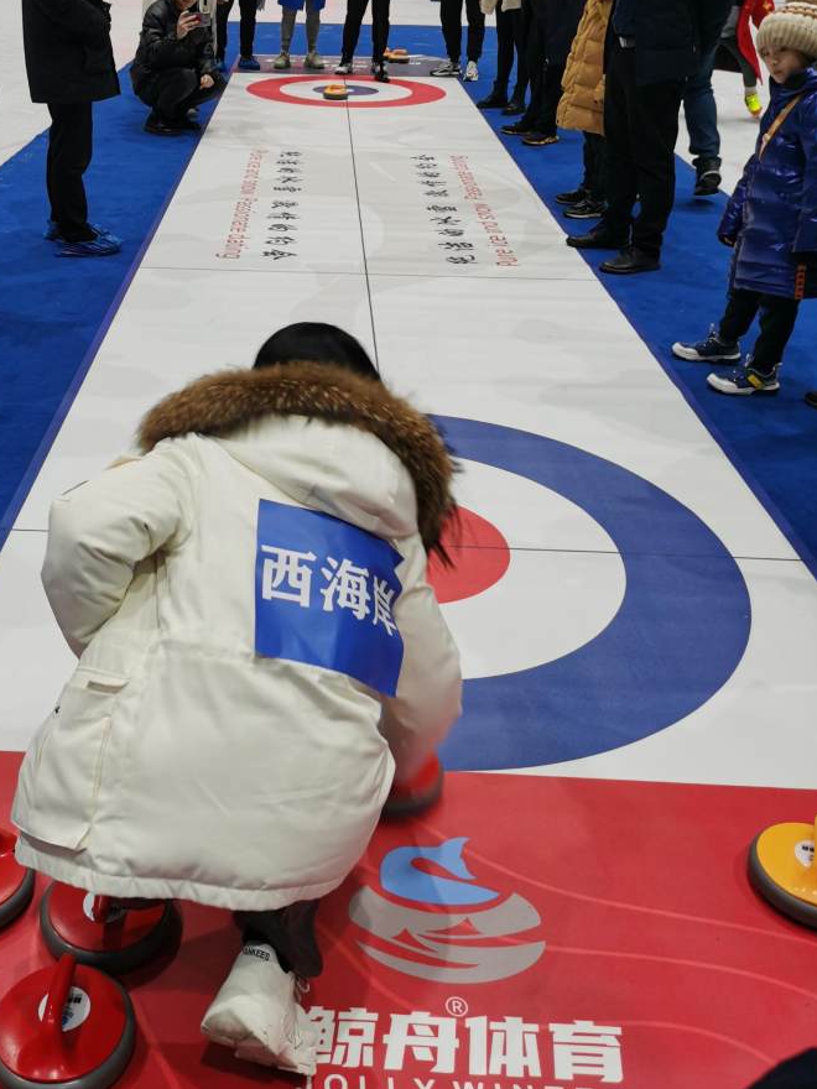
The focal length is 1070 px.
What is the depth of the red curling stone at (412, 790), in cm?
181.7
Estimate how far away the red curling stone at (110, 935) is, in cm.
155.6
